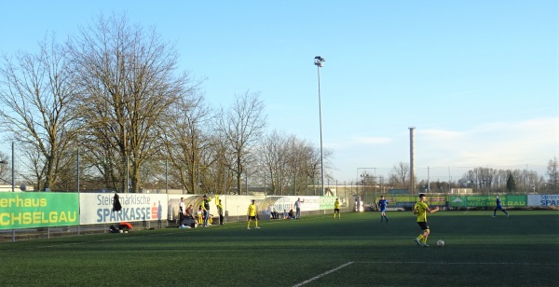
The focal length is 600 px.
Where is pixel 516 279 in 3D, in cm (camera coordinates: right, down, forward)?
(476, 272, 1205)

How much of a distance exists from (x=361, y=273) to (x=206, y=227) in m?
25.3

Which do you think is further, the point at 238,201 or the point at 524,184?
the point at 524,184

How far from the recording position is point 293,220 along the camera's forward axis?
48719 mm

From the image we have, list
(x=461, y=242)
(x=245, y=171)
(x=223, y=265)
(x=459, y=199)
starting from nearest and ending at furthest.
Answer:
(x=223, y=265) → (x=461, y=242) → (x=245, y=171) → (x=459, y=199)

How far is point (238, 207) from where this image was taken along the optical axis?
48.3m

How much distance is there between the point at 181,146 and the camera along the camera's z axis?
48.6 metres

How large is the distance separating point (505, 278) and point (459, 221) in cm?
2997

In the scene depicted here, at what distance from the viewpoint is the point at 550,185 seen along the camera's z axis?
7344 cm

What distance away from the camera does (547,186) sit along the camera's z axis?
7375cm

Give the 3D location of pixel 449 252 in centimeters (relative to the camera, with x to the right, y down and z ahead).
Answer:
(504, 325, 1781)

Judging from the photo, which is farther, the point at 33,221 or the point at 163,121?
the point at 163,121

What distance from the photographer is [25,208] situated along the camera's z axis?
25750 millimetres

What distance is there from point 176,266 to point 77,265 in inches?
106

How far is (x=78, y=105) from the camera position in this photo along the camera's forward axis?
40.0 m

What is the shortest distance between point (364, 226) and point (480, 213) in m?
28.9

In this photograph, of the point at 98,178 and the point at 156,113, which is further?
the point at 156,113

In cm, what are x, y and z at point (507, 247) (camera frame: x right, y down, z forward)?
(741, 338, 1953)

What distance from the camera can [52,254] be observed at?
61.4 feet

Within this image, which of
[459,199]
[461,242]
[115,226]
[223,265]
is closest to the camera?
[223,265]

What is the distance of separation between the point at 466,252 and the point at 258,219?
33751 millimetres

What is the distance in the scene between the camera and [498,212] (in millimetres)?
62344

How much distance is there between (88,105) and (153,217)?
10.1 metres
